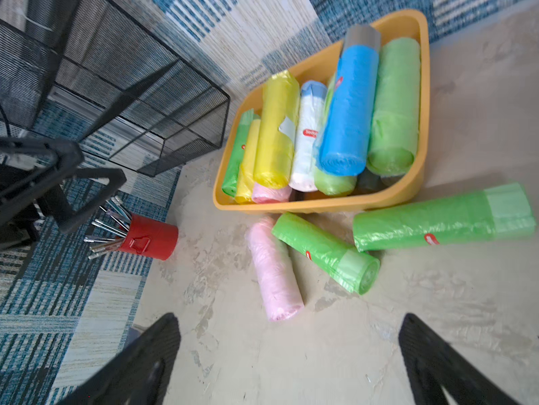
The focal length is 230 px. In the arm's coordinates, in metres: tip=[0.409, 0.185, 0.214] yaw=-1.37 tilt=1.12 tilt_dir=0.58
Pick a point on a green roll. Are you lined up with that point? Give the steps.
Green roll: pixel (352, 267)
Spot straight below the gripper: (410, 339)
Gap right in the image ≈ -0.034 m
Gap up in the image ≈ 0.064 m
Image right, in the arm's axes = (cos(yaw), sin(yaw)) = (cos(-1.37), sin(-1.37)) = (0.199, -0.980)
Image up, in the arm's axes = (-sin(yaw), cos(yaw)) = (0.980, 0.199)
Move = gap right * image right + gap up * image up = -0.034 * (0.199, -0.980) + 0.064 * (0.980, 0.199) = (0.056, 0.046) m
New position = tip + move = (0.409, 0.185) + (0.056, 0.046) = (0.465, 0.231) m
Distance to move = sqrt(0.056^2 + 0.046^2) = 0.072 m
Lined up (within 0.02 m)? 0.072 >= 0.02, so no
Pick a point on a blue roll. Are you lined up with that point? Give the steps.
Blue roll: pixel (345, 142)
Spot straight below the gripper: (410, 339)
Gap right in the image ≈ 0.010 m, after correcting for the viewing angle (in raw pixels, the point is left of the landing spot)
Gap up in the image ≈ 0.147 m
Image right, in the arm's axes = (cos(yaw), sin(yaw)) = (cos(-1.37), sin(-1.37)) = (0.199, -0.980)
Image up, in the arm's axes = (-sin(yaw), cos(yaw)) = (0.980, 0.199)
Move = gap right * image right + gap up * image up = 0.010 * (0.199, -0.980) + 0.147 * (0.980, 0.199) = (0.146, 0.019) m
New position = tip + move = (0.409, 0.185) + (0.146, 0.019) = (0.555, 0.204) m
Distance to move = sqrt(0.146^2 + 0.019^2) = 0.147 m
Lined up (within 0.02 m)? 0.147 >= 0.02, so no
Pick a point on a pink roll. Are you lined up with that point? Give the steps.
Pink roll: pixel (271, 259)
Spot straight below the gripper: (410, 339)
Gap right in the image ≈ -0.152 m
Gap up in the image ≈ 0.093 m
Image right, in the arm's axes = (cos(yaw), sin(yaw)) = (cos(-1.37), sin(-1.37)) = (0.199, -0.980)
Image up, in the arm's axes = (-sin(yaw), cos(yaw)) = (0.980, 0.199)
Move = gap right * image right + gap up * image up = -0.152 * (0.199, -0.980) + 0.093 * (0.980, 0.199) = (0.061, 0.167) m
New position = tip + move = (0.409, 0.185) + (0.061, 0.167) = (0.470, 0.352) m
Distance to move = sqrt(0.061^2 + 0.167^2) = 0.178 m
Lined up (within 0.02 m)? 0.178 >= 0.02, so no
